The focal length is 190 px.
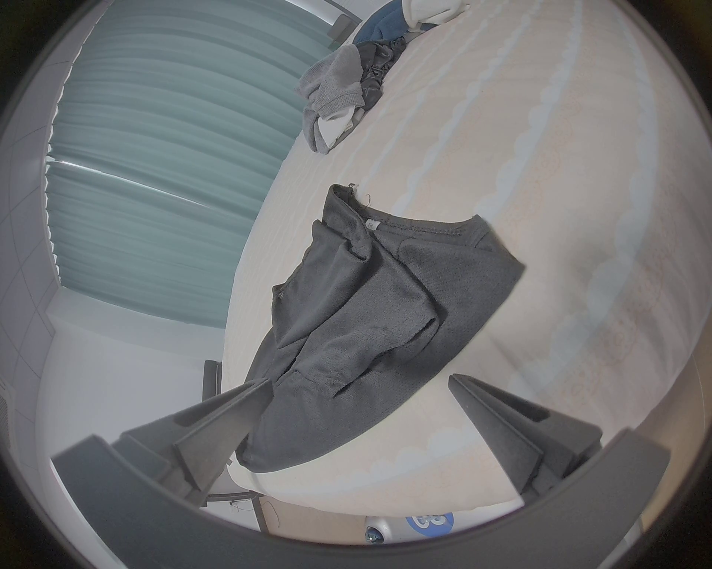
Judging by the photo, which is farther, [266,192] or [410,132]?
[266,192]

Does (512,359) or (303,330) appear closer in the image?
(512,359)

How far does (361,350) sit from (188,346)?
8.867ft

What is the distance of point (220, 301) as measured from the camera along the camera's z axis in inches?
77.61

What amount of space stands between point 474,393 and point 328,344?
121 millimetres

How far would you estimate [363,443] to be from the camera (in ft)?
0.394

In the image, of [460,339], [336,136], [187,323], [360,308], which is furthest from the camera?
[187,323]

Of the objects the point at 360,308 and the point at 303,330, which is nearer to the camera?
the point at 360,308

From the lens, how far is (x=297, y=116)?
1.105 m

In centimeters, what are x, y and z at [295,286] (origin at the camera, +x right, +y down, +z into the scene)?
(-7.8, 0.2, 24.4)

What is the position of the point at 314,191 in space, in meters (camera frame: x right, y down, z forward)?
(-0.078, -0.179, 0.343)

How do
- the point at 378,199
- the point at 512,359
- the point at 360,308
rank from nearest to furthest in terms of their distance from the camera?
the point at 512,359
the point at 360,308
the point at 378,199

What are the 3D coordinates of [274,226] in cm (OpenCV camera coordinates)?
(-24.5, -18.0, 54.9)

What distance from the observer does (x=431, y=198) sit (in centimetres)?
13.4

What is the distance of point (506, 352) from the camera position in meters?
0.075

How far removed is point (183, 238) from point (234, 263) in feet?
1.815

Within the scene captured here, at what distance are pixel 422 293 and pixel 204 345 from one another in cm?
276.0

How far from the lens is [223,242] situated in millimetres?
1555

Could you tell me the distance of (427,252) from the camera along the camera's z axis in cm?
11.5

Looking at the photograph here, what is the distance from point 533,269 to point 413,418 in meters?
0.106

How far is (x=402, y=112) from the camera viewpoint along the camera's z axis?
189mm

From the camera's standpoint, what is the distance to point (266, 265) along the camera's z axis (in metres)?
0.497

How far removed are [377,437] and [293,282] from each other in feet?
0.656
